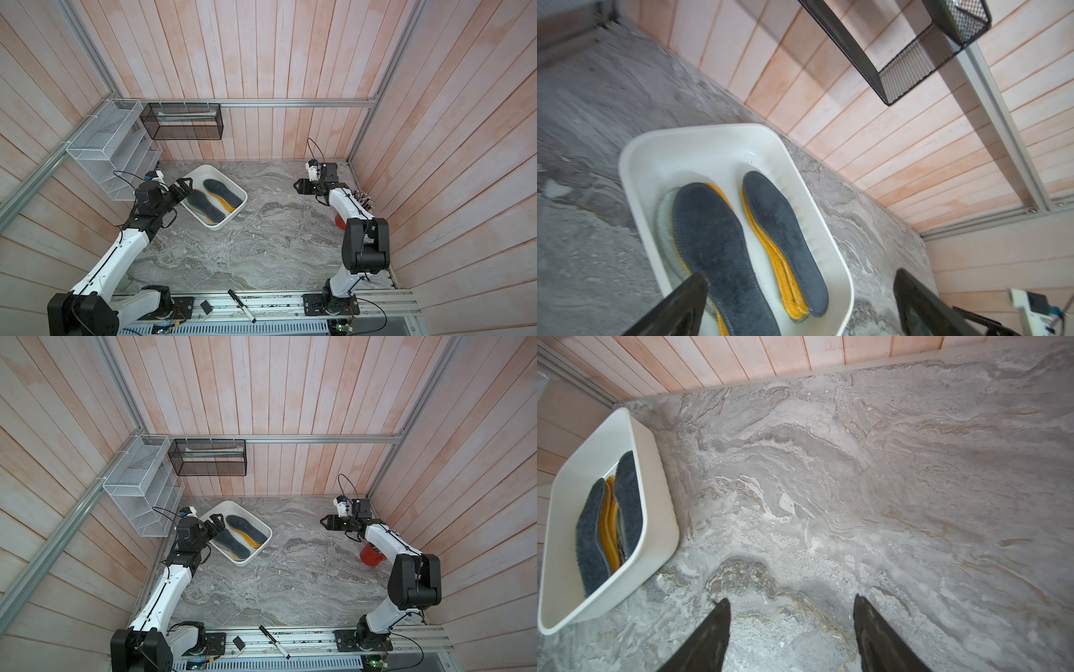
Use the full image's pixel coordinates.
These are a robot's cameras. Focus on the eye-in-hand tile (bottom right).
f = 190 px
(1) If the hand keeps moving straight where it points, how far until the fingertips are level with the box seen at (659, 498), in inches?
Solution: Approx. 8.7 inches.
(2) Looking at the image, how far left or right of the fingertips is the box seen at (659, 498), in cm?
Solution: Left: 23.1 centimetres.
